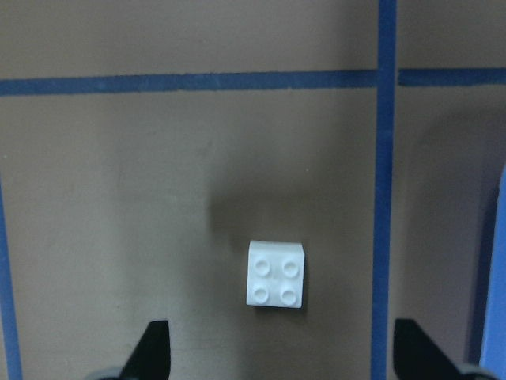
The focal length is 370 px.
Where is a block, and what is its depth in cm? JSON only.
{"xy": [274, 263], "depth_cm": 21.3}
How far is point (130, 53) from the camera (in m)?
0.215
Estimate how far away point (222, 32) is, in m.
0.211
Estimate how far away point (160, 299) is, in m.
0.234
